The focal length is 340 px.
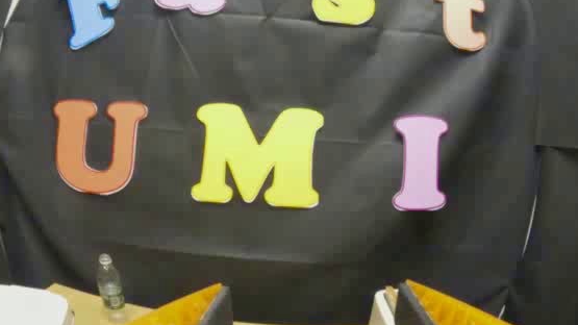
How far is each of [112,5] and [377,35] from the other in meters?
0.89

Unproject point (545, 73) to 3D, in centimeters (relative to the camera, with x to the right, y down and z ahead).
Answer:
(91.3, -36.5, 90.3)

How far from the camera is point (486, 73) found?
0.94 metres

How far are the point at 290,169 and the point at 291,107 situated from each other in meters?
0.21

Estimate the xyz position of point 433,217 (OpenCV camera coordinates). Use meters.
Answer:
(0.445, 0.193, 0.955)

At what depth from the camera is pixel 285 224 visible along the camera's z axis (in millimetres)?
956

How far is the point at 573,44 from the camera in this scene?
0.76m

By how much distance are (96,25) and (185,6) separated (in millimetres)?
315

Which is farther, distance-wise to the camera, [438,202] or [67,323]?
[438,202]

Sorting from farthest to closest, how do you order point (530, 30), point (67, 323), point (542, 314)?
1. point (530, 30)
2. point (542, 314)
3. point (67, 323)

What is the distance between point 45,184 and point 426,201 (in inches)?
48.70

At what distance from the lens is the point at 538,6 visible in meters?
0.92

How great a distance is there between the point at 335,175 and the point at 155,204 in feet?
1.78

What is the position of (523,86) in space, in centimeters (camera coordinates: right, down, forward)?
(82.8, -30.6, 95.2)

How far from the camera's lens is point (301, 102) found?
0.99 m

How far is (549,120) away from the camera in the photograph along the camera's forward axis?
2.853ft

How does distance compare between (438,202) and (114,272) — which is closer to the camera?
(114,272)

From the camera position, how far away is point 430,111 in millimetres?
961

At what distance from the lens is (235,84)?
3.201 ft

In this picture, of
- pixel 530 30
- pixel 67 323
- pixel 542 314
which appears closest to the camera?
pixel 67 323

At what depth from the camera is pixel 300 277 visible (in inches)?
37.38

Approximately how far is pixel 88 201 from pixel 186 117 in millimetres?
445

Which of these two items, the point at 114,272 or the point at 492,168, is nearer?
the point at 114,272
